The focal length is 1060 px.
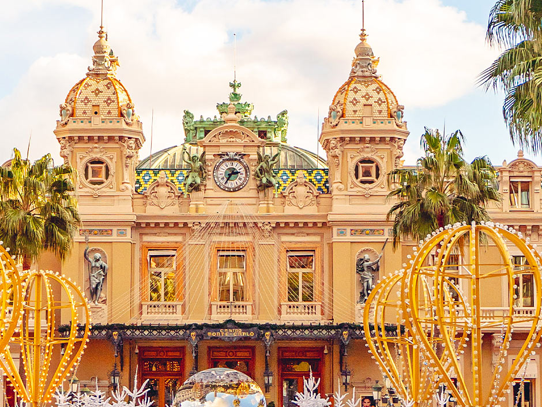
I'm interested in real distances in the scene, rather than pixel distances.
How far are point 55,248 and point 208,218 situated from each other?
9714 millimetres

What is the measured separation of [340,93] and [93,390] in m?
16.1

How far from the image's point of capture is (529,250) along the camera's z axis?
73.6ft

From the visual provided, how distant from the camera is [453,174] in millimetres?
34992

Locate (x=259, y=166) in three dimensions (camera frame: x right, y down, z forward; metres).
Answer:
(-0.50, -1.54, 44.26)

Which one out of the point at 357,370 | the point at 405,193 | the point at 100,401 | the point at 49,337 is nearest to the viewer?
the point at 100,401

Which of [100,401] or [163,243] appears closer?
[100,401]

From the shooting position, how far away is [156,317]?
43314 mm

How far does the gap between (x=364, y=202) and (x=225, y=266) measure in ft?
20.8

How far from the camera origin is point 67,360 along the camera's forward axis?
91.8ft

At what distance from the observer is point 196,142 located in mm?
52482

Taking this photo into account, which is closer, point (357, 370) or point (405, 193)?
point (405, 193)

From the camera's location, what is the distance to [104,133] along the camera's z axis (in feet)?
144

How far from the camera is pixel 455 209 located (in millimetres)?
33937

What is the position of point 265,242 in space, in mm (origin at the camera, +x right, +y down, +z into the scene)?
(-232, 1608, 44035)

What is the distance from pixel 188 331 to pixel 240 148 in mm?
8212

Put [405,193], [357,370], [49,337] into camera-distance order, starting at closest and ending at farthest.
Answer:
[49,337] → [405,193] → [357,370]

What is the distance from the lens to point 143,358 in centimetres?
4392

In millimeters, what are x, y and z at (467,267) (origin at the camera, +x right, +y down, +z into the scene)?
(4340, 1406, 23601)

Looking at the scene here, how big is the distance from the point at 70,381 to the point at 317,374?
1046 centimetres

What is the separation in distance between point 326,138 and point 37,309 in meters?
20.0

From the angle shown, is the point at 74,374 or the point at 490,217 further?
the point at 490,217

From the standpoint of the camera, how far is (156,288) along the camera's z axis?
44.3 meters
